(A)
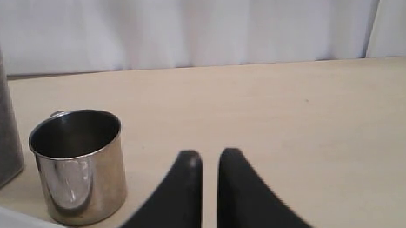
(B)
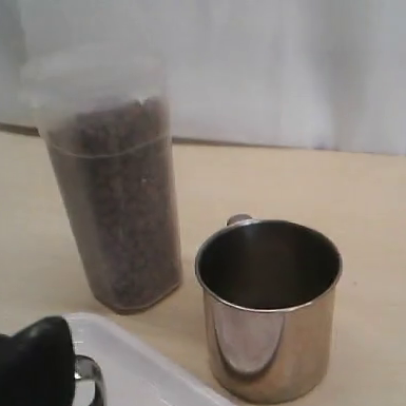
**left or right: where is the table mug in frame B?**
Right.

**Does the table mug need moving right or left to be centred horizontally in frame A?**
Right.

